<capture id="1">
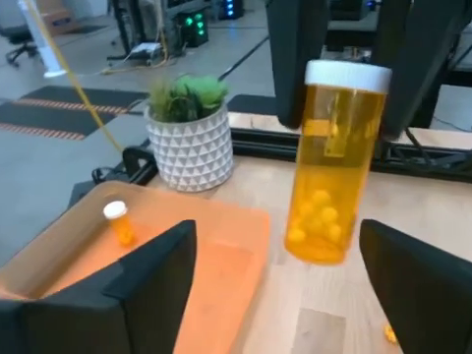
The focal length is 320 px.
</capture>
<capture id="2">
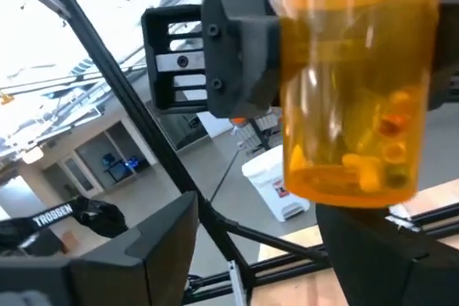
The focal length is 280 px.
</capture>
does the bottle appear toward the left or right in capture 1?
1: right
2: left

1

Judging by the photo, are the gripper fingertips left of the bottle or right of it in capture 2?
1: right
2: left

2

